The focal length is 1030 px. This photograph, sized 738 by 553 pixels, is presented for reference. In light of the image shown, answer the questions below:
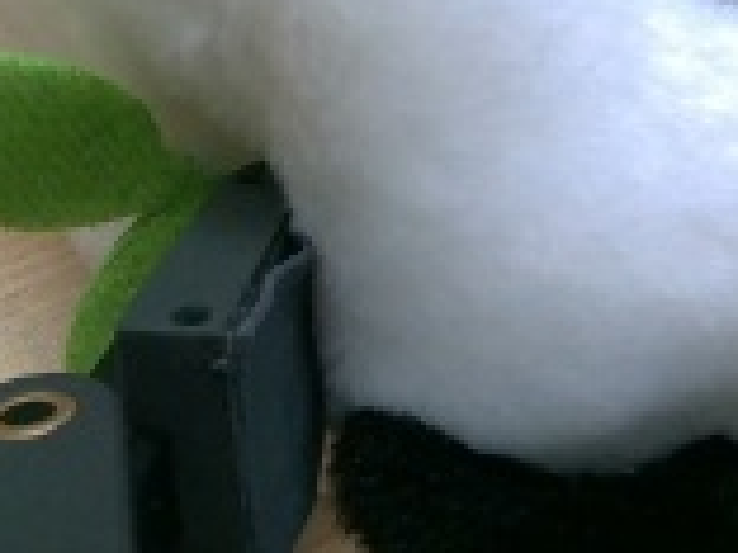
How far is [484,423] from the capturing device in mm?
94

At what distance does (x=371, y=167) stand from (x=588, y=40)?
0.071 ft

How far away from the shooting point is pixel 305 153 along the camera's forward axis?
0.083 metres

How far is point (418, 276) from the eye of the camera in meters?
0.090

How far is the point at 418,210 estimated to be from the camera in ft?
0.286

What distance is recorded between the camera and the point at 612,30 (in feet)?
0.256

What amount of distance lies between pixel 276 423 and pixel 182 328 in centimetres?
1.3

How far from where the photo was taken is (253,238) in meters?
0.084

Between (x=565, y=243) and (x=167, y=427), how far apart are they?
0.112 ft

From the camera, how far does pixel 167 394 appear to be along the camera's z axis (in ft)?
0.243

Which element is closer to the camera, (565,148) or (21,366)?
(565,148)

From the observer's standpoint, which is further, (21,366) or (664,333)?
(21,366)

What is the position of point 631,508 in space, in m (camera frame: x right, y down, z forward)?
(0.024, 0.021, 0.091)

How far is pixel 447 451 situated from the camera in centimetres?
9.5

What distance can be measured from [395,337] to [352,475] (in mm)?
12

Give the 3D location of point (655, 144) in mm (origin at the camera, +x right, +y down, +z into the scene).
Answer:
(23, -11, 80)

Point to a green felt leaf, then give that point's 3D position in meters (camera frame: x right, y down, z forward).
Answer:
[11,129], at (-0.034, -0.014, 0.103)
